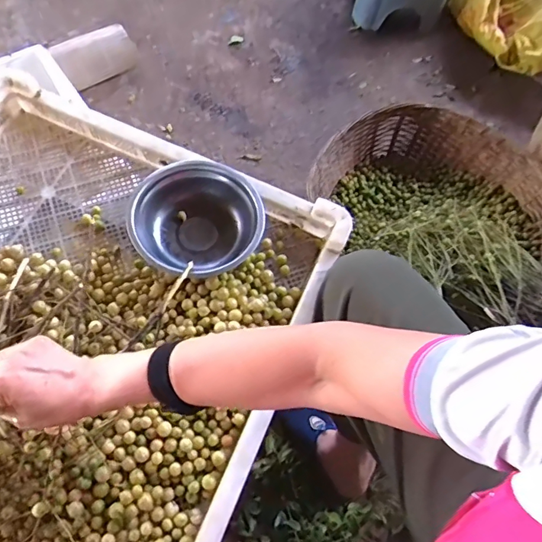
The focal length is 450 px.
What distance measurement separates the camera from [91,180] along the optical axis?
643mm

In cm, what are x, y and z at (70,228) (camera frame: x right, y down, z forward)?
(-28.3, -6.0, 61.7)

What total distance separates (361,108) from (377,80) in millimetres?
84

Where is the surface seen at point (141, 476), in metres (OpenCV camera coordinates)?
(-0.146, 0.232, 0.488)

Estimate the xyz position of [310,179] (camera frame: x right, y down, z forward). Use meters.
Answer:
(0.070, -0.163, 0.808)

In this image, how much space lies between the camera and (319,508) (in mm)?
743

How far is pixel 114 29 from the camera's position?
3.341 feet

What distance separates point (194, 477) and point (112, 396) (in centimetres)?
17.7

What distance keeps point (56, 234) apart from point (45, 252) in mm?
39

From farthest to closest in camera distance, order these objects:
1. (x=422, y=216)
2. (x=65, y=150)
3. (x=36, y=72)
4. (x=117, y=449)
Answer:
(x=36, y=72), (x=422, y=216), (x=65, y=150), (x=117, y=449)

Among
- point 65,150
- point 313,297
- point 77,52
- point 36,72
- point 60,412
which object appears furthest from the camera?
point 77,52

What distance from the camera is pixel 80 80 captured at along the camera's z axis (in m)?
0.977

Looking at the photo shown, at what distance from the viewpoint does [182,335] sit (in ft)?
1.805

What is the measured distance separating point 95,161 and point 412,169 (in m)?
0.581

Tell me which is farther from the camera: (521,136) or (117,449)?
(521,136)

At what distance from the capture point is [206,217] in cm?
64.5

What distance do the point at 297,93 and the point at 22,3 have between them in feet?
2.305

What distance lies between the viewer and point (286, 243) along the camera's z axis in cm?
64.9

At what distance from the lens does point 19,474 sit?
470 mm

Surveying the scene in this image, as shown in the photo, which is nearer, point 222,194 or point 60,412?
point 60,412

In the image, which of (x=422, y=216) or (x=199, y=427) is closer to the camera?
(x=199, y=427)

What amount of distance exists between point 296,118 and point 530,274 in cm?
57.7

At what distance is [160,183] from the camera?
612mm
